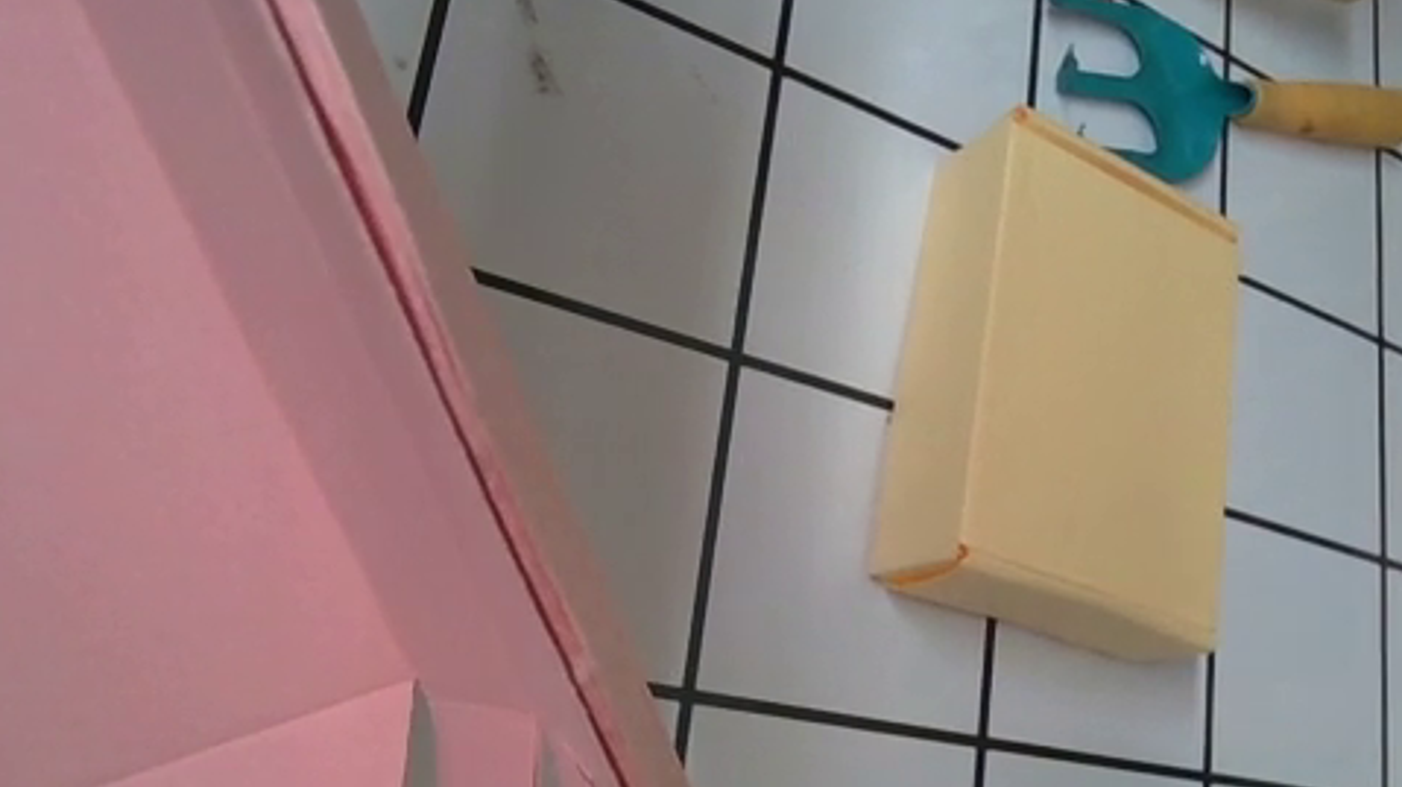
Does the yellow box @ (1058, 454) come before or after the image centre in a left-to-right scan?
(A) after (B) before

A

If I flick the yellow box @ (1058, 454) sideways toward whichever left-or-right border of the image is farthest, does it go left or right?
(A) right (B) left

B

